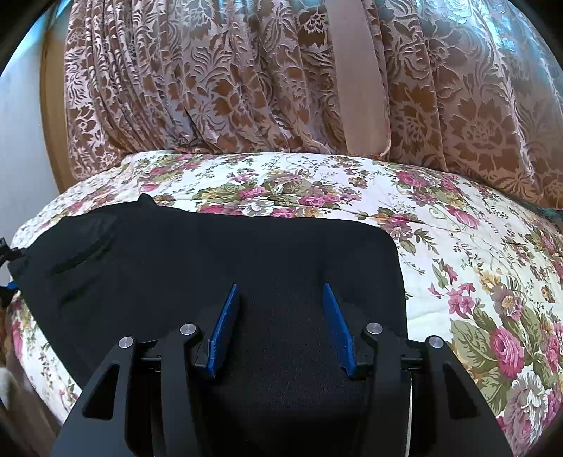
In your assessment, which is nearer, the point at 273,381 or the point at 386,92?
the point at 273,381

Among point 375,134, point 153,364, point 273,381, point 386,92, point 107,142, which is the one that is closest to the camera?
point 153,364

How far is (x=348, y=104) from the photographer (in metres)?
0.40

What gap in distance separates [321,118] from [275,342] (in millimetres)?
527

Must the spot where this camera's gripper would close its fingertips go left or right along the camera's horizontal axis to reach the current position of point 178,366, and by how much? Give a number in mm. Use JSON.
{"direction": "left", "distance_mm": 34}

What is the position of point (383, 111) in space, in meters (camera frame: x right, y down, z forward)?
(0.214, -0.260, 0.369)

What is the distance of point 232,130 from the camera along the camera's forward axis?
52.9 centimetres

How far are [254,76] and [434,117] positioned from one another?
0.43 metres

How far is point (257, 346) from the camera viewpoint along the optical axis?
9.6 cm

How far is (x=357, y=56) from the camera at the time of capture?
30.4 cm

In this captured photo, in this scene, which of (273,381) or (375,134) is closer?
(273,381)

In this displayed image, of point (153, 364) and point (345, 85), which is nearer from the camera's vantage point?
point (153, 364)

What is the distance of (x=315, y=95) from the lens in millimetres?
454

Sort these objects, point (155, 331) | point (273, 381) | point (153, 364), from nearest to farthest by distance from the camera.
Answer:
point (153, 364)
point (273, 381)
point (155, 331)

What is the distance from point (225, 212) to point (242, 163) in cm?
21.4

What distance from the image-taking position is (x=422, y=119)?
371mm

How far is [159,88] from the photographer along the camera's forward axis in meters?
0.44

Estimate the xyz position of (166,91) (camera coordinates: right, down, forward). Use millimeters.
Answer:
(-325, -404, 448)

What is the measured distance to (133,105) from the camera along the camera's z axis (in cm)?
48.6

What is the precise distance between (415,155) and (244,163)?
42.2 centimetres

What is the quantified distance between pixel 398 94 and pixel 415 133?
104 mm

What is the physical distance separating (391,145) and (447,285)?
0.41 metres

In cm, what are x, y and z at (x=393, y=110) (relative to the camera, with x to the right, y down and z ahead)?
(25.2, -28.2, 38.6)

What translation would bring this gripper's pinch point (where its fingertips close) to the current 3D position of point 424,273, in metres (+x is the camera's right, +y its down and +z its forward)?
(0.136, 0.000, 0.045)

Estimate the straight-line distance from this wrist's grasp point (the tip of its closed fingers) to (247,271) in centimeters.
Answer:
2.6

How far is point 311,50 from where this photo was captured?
1.224 ft

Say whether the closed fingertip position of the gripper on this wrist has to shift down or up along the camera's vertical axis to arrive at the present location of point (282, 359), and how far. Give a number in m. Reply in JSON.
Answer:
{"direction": "down", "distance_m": 0.022}
